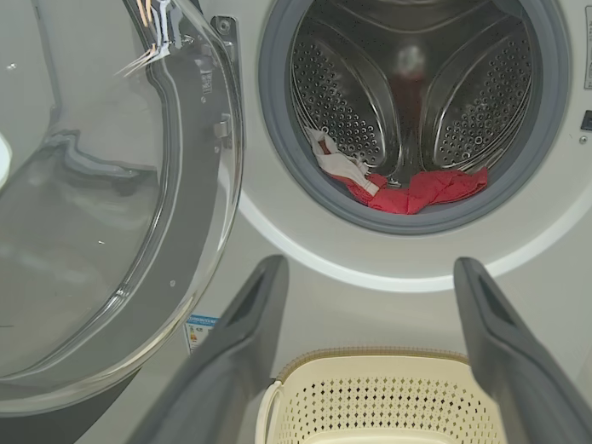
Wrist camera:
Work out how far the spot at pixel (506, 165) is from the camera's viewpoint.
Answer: Approx. 443 millimetres.
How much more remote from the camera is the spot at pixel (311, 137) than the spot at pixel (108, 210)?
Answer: Approx. 203 millimetres.
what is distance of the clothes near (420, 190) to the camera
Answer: Approx. 525 millimetres.
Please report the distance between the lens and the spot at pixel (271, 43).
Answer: Approx. 452 millimetres.
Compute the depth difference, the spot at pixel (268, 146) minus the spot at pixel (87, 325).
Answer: Approx. 175 millimetres.
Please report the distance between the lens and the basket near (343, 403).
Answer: Approx. 577 millimetres.
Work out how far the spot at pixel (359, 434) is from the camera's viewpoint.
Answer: Approx. 585 millimetres.
